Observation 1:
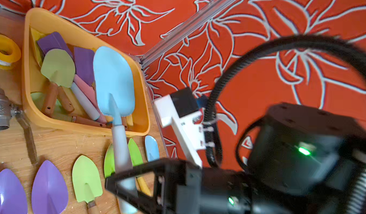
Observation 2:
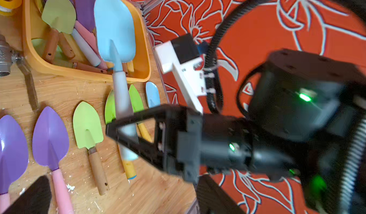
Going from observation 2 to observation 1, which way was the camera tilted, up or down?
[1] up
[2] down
1
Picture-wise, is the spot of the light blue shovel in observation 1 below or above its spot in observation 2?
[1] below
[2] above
1
